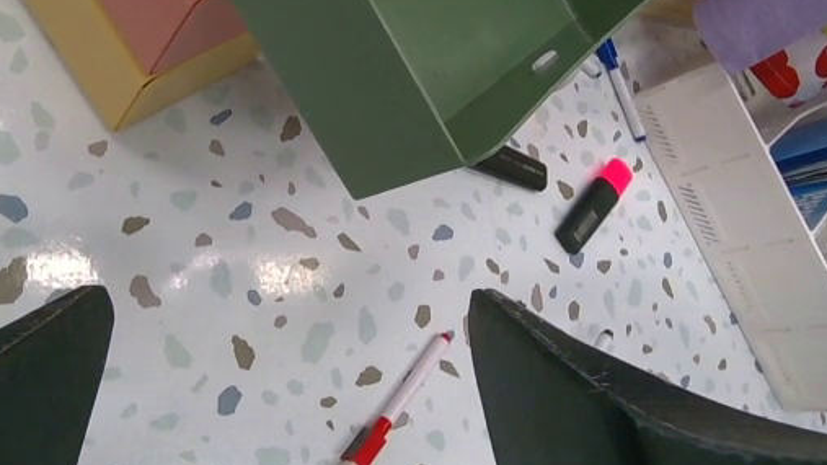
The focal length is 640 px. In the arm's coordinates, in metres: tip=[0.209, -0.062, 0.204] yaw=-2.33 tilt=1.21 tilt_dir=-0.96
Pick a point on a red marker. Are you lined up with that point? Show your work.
Red marker: pixel (369, 441)
Spot straight below the gripper: (112, 351)
Offset right in the image ≈ 0.142 m
Offset up in the image ≈ -0.044 m
Image right, in the arm's axes = (cos(yaw), sin(yaw)) = (cos(-2.33), sin(-2.33)) = (-0.688, -0.725)
Image up, in the arm's axes = (-sin(yaw), cos(yaw)) = (0.725, -0.688)
Move = offset right × image right + offset up × image up = 0.142 × (-0.688, -0.725) + (-0.044) × (0.725, -0.688) = (-0.130, -0.073) m
Goal = tip + move = (0.209, -0.062) + (-0.130, -0.073) = (0.079, -0.135) m
Distance to move = √((-0.130)² + (-0.073)²) = 0.149 m
Lined up (within 0.02 m)? 0.149 ≥ 0.02, so no
